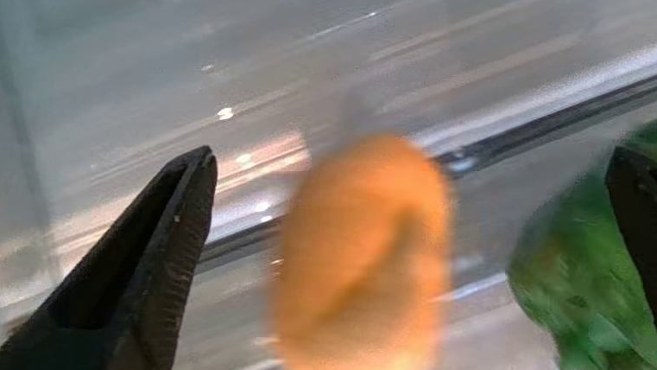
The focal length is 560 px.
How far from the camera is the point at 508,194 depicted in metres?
0.267

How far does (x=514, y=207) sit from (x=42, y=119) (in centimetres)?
24.6

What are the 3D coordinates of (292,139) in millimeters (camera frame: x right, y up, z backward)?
(-18, 23, -279)

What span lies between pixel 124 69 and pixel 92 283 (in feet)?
0.760

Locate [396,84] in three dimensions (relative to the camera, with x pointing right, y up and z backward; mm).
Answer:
(34, 50, -276)

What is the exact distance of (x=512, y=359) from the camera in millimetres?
259

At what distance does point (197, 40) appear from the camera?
0.292m

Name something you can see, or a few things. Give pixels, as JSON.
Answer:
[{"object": "potato", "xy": [363, 265]}, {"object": "pepper", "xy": [574, 273]}]

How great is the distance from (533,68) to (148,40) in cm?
19.8

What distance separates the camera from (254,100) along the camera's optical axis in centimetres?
28.5

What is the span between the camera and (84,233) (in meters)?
0.286

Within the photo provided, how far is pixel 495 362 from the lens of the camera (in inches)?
10.25

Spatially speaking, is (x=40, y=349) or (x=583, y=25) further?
(x=583, y=25)

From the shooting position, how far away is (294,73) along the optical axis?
11.17 inches

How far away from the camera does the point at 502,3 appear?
0.895ft

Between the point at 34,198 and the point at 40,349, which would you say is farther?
the point at 34,198

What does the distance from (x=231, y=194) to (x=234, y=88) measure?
0.177 ft
